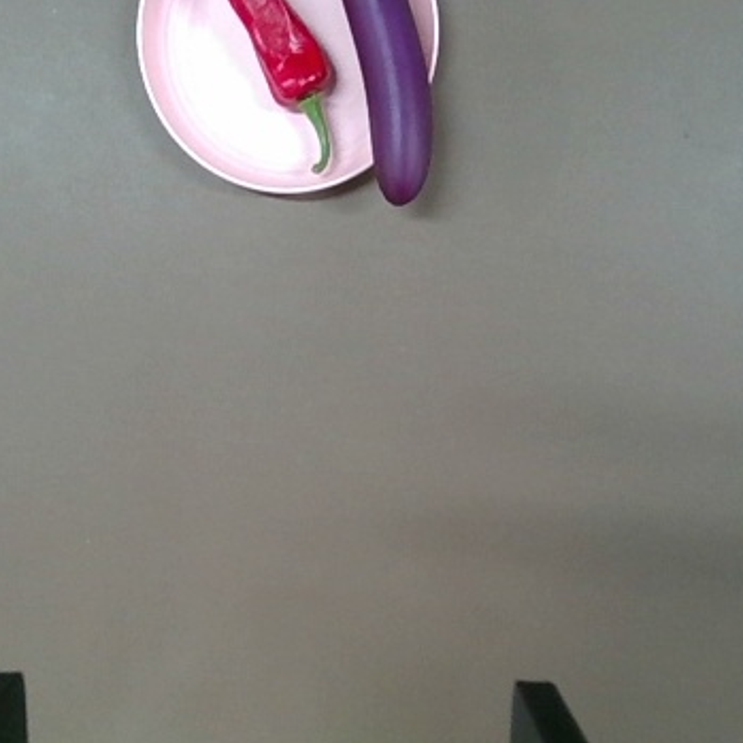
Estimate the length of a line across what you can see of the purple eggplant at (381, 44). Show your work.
Actual size ≈ 3.8 cm
Endpoints: (357, 50), (417, 36)
Size in the image = sqrt((417 - 357)^2 + (50 - 36)^2) = 62 px
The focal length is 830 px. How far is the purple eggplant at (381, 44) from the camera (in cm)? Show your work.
Depth = focal length * actual size / size in the image = 830 * 3.8 / 62 = 50.9 cm
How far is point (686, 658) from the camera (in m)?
0.64
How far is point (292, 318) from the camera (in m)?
0.60
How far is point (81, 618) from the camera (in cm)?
65.9
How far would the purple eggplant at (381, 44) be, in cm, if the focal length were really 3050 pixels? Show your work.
Depth = focal length * actual size / size in the image = 3050 * 3.8 / 62 = 186.9 cm
